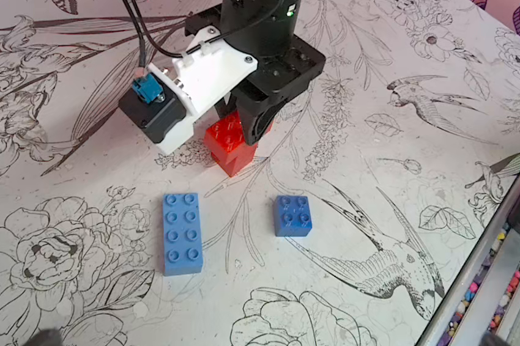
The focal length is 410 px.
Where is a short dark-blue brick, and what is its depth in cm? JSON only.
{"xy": [293, 216], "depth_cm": 38.6}
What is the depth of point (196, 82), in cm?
28.0
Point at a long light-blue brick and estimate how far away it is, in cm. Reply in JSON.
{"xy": [183, 235], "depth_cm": 35.5}
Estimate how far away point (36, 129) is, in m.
0.401
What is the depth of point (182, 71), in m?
0.278
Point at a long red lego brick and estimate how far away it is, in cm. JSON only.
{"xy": [224, 134], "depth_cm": 37.9}
